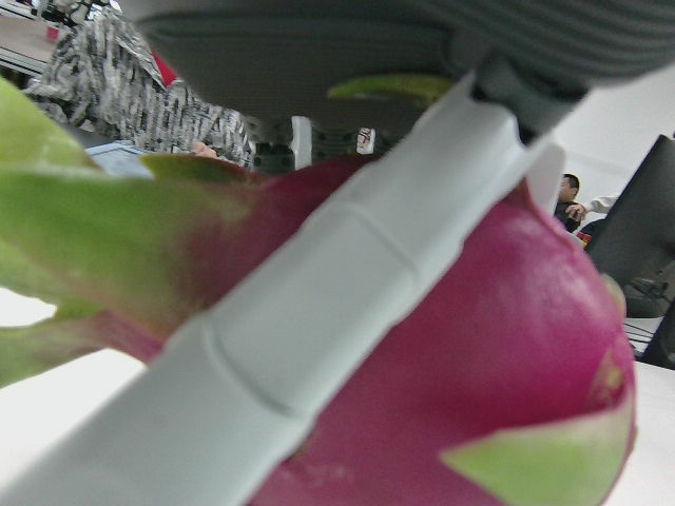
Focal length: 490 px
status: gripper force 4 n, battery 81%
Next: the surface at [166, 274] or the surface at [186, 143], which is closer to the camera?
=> the surface at [166, 274]
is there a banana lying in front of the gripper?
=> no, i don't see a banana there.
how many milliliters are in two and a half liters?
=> 2500 milliliters
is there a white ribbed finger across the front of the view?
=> yes, there is
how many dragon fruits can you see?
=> there's one dragon fruit.
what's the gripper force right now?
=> the gripper force is 4 n.
